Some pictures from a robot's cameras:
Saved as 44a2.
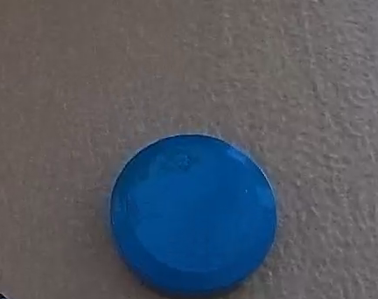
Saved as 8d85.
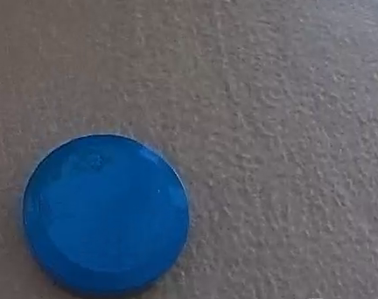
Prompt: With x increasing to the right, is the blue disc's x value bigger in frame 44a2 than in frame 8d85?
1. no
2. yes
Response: 2.

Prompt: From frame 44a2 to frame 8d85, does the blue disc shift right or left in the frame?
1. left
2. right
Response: 1.

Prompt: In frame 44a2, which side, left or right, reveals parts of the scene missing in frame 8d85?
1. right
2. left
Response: 2.

